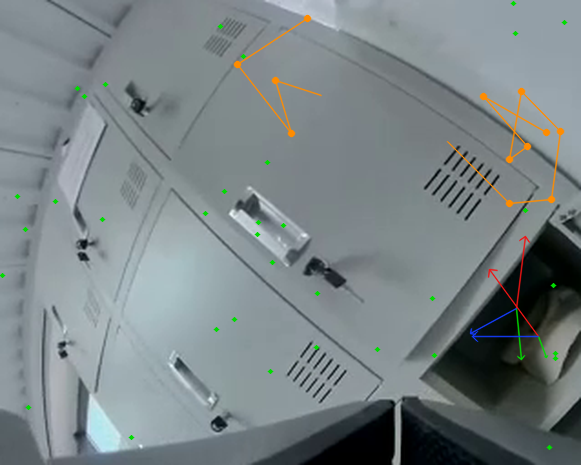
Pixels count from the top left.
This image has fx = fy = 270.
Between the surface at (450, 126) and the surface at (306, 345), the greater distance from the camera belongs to the surface at (306, 345).
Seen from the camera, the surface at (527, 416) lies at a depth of 24.8 cm.
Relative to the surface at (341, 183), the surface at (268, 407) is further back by 5.2 cm.
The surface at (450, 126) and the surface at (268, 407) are 43.4 cm apart.
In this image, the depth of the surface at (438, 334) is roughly 25.7 cm.
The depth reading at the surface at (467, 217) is 24.4 cm.
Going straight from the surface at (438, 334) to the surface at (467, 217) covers 13.5 cm.
